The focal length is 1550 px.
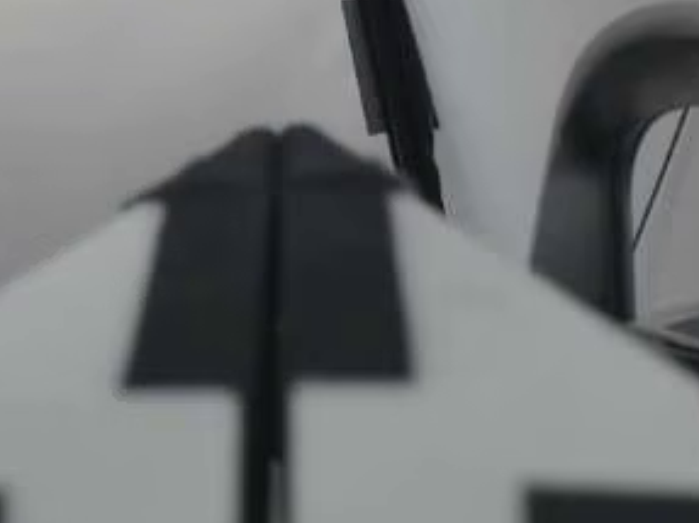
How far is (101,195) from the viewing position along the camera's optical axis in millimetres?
1053

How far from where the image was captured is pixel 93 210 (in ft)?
3.453

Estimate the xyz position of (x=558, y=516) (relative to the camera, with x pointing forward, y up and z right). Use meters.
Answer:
(0.068, -0.011, 0.009)

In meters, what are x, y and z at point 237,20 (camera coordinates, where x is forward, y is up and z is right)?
(1.082, 0.170, -0.079)

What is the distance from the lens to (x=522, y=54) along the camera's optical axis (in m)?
0.785

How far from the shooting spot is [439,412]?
7.4 centimetres

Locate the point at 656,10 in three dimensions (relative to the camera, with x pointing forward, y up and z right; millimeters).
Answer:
(324, 52, 64)

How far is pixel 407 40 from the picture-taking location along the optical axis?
87.9 cm

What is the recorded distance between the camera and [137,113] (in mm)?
1060

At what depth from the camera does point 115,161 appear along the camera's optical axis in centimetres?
105.7

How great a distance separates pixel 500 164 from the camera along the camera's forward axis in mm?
832

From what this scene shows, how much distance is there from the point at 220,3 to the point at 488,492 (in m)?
1.032

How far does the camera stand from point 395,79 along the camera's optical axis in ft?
2.892
